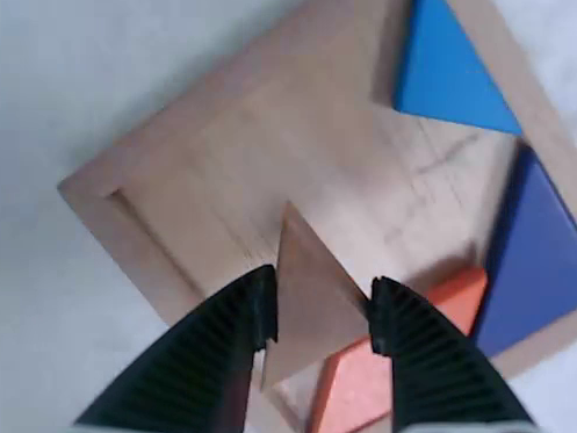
1. How far off is the spot at pixel (x=225, y=73) from whoever took this picture? Give it in millimetres. Digits only.
136
2. Where along the depth axis is the tray seen at (x=101, y=194), counting from the camera? Give it in millimetres. Digits only.
147
3. I'd like to know the distance between the spot at pixel (x=38, y=78) and the tray seen at (x=101, y=194). Give it in millimetres. Digits only.
33
4. Camera distance of the spot at pixel (x=26, y=138)? Give it in millimetres. Digits only.
146
